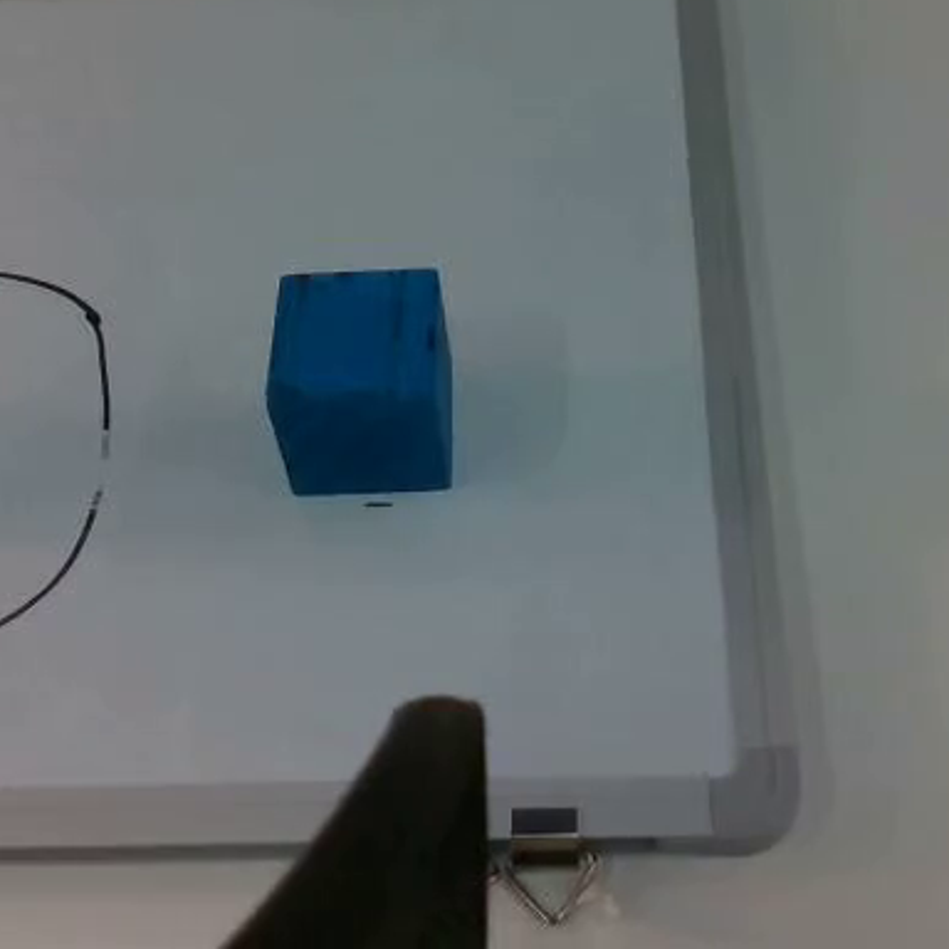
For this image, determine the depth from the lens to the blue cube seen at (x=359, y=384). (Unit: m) 0.424 m
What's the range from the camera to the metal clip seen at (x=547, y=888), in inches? 15.2 in
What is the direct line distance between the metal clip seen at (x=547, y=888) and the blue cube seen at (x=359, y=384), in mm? 145 mm
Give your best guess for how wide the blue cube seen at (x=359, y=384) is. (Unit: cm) 5.3 cm
